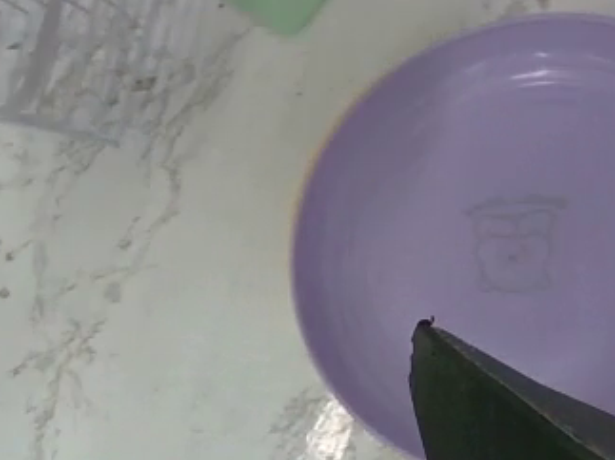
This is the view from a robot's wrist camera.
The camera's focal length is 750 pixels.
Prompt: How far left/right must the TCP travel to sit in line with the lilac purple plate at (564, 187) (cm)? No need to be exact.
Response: 16 centimetres to the right, more or less.

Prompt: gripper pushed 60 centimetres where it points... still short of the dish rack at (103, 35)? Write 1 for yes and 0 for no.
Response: 0

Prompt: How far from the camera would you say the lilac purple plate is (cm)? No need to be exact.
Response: 33 centimetres from the camera.

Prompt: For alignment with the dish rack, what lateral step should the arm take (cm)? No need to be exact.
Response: Just about 7 centimetres to the left.

